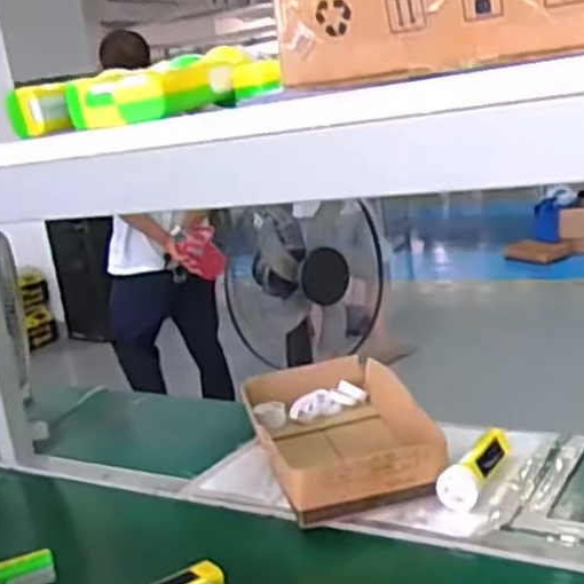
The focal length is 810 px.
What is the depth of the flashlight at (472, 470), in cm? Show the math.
Edges: (497, 429), (447, 508)
Actual size: about 12.6 cm
Size in the image = sqrt((497 - 447)^2 + (508 - 429)^2) = 93 px
Depth = focal length * actual size / size in the image = 810 * 12.6 / 93 = 109.7 cm
